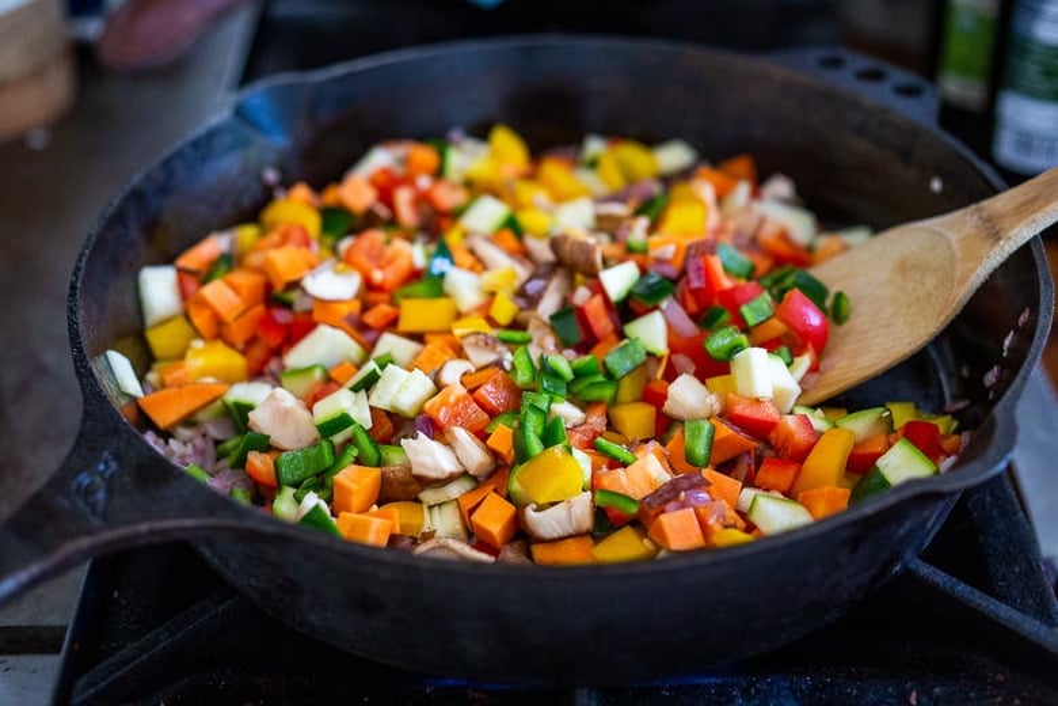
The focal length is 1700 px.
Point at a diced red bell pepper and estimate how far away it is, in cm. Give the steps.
Pixel: (803, 321)
Endpoints: (786, 293), (822, 349)
Size in pixels = sqrt((822 - 786)^2 + (349 - 293)^2) = 67 px
True size ≈ 2.1 cm
Distance from the camera = focal length * true size / size in pixels = 1700 * 2.1 / 67 = 53.3 cm
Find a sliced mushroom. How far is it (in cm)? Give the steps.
Pixel: (452, 550)
Endpoints: (418, 545), (495, 558)
Size in pixels = sqrt((495 - 418)^2 + (558 - 545)^2) = 78 px
True size ≈ 2.2 cm
Distance from the camera = focal length * true size / size in pixels = 1700 * 2.2 / 78 = 47.9 cm
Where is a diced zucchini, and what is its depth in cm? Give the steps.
Pixel: (893, 470)
Endpoints: (849, 496), (924, 454)
Size in pixels = sqrt((924 - 849)^2 + (496 - 454)^2) = 86 px
True size ≈ 2.4 cm
Distance from the camera = focal length * true size / size in pixels = 1700 * 2.4 / 86 = 47.4 cm
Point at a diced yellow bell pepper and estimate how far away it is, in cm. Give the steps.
Pixel: (547, 478)
Endpoints: (509, 492), (579, 465)
Size in pixels = sqrt((579 - 509)^2 + (492 - 465)^2) = 75 px
True size ≈ 2.1 cm
Distance from the camera = focal length * true size / size in pixels = 1700 * 2.1 / 75 = 47.6 cm
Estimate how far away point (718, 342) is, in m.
0.523
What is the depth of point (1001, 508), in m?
0.516
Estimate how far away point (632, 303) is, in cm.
55.3
